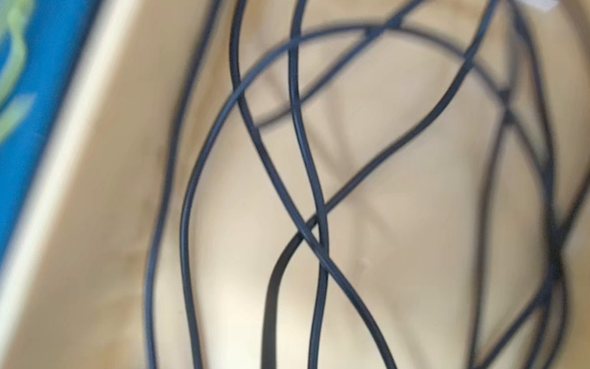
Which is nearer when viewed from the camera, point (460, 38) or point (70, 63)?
point (70, 63)

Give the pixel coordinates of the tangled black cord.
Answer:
(314, 234)

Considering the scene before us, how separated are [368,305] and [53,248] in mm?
101

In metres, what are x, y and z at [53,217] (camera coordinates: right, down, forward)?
(-0.052, 0.007, 0.083)

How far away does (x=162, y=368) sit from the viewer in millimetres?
138

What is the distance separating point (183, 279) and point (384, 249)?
0.07m

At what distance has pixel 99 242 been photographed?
0.10m

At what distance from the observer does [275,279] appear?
0.14 meters

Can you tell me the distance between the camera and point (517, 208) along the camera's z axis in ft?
0.46

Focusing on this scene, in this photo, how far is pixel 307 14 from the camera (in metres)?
0.14

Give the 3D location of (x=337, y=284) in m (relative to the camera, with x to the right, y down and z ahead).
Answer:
(0.015, 0.034, 0.141)

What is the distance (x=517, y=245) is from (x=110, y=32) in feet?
0.46

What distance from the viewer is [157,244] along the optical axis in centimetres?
13.7

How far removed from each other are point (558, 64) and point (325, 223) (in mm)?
98

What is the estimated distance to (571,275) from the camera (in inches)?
5.56

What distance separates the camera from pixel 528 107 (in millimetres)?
141

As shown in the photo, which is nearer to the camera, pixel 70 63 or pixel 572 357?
pixel 70 63

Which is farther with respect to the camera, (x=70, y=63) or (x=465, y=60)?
(x=465, y=60)
